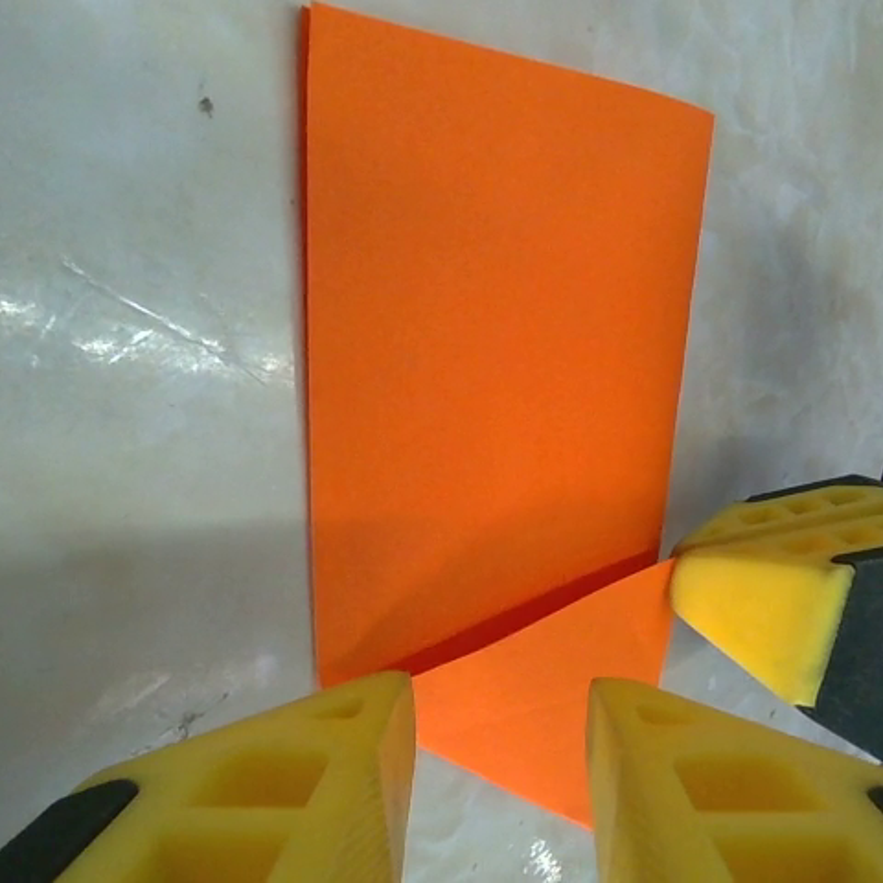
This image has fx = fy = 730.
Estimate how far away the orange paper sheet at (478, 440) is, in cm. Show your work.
Real size ≈ 13.1 cm
Opposite edges: (451, 756), (511, 58)
Size in the image = √((511 - 451)² + (756 - 58)²) = 701 px
Depth = focal length × real size / size in the image = 730 × 13.1 / 701 = 13.6 cm
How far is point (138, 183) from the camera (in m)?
0.08
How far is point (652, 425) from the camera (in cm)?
18.2
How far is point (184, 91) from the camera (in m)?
0.09
